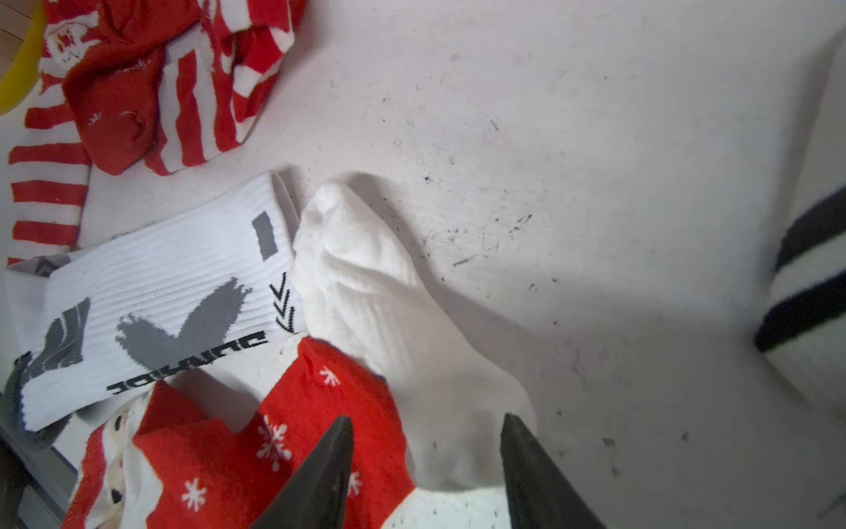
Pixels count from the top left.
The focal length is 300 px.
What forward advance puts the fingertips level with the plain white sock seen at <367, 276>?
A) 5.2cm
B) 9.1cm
A
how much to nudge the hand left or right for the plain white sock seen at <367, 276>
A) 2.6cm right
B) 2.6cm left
B
